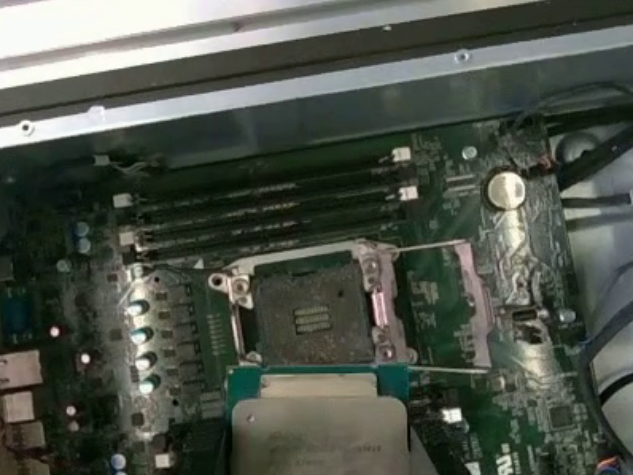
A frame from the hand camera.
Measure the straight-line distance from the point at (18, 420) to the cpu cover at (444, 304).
Close to 9 in.
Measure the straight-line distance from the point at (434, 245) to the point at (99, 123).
Close to 8 in.
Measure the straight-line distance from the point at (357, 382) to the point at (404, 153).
Close to 7 in.
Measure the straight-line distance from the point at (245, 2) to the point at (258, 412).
Close to 11 in.
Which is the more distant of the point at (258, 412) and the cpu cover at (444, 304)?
The cpu cover at (444, 304) lies farther out.
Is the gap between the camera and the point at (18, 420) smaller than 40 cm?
yes
